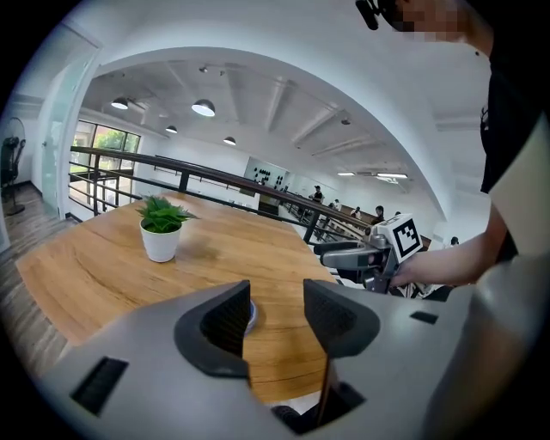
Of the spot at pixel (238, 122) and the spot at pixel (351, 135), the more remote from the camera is the spot at pixel (238, 122).
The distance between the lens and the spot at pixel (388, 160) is 359 cm.
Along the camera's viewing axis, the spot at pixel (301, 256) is 61 cm out.
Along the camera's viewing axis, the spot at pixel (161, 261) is 27 cm out.
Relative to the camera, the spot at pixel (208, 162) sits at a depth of 515 cm.
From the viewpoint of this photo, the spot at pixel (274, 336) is 21 cm away.
